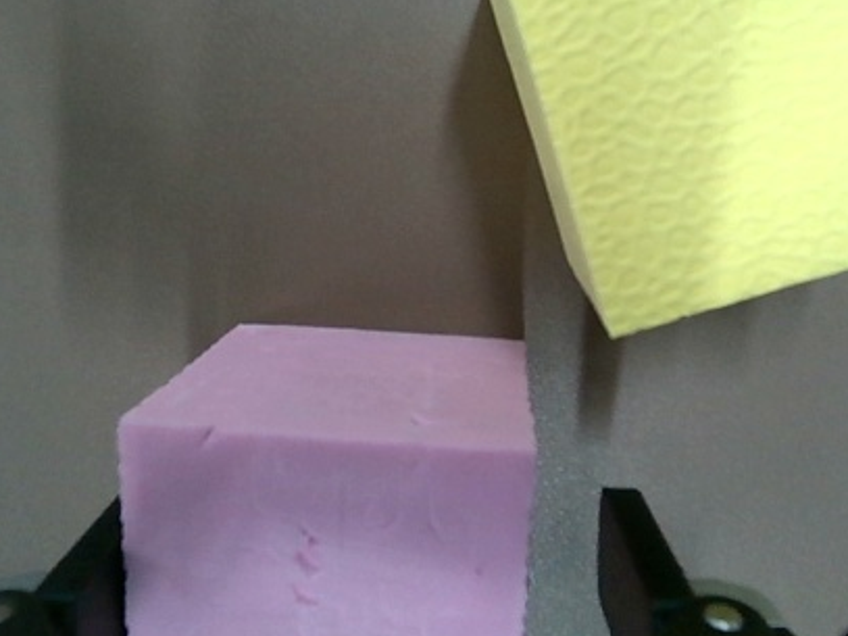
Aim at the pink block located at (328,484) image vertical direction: up
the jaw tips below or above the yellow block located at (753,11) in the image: below
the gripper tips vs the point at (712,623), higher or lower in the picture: higher
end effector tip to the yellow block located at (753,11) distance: 12 centimetres
